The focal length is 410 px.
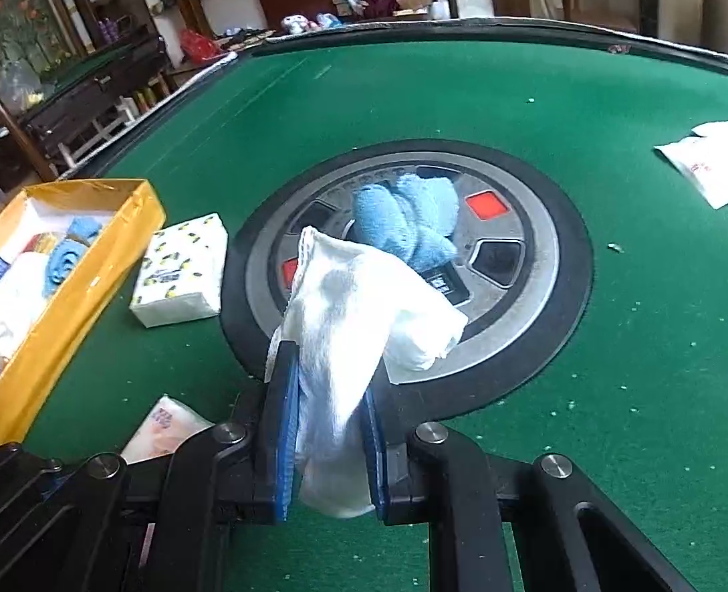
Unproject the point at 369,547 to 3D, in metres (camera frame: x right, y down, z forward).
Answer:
(0.004, 0.097, 0.137)

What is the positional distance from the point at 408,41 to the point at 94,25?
3.282m

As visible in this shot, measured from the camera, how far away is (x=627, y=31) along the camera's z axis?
3.860 feet

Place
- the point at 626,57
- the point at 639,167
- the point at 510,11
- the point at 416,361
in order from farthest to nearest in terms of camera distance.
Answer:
1. the point at 510,11
2. the point at 626,57
3. the point at 639,167
4. the point at 416,361

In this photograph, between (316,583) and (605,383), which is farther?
(605,383)

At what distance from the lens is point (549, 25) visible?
1.374ft

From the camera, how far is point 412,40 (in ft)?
1.607

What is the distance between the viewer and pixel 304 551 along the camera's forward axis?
0.140 metres

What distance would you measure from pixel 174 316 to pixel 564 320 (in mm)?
214

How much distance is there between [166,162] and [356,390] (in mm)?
390

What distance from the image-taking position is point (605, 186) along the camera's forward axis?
234 mm

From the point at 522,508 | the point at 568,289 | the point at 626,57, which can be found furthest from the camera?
the point at 626,57

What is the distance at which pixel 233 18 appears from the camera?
2.263 meters

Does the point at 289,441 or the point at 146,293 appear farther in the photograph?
the point at 146,293

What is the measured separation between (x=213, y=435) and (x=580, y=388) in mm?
151

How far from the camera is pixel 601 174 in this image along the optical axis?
9.54 inches

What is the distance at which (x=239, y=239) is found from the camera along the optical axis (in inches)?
10.72

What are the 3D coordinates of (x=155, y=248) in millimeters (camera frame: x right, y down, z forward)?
(-137, -30, 246)

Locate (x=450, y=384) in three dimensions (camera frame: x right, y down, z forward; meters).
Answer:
(0.038, 0.039, 0.177)

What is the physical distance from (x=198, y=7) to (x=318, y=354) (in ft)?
10.221

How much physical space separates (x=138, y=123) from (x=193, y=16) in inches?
101.81

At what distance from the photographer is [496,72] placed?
37.0cm

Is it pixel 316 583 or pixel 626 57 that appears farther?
pixel 626 57
